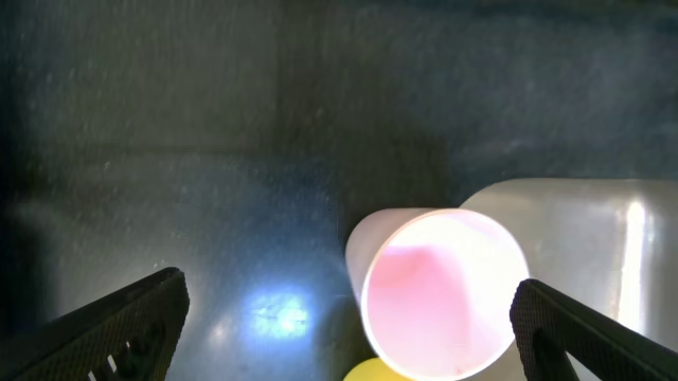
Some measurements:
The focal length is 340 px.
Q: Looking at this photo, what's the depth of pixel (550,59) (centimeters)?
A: 25.7 centimeters.
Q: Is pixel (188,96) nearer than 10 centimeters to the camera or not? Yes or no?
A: No.
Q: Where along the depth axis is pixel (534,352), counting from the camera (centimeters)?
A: 8.5 centimeters.
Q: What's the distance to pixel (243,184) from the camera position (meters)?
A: 0.206 meters.
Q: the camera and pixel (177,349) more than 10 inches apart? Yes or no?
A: No.
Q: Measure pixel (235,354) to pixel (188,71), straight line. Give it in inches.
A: 6.7 inches.
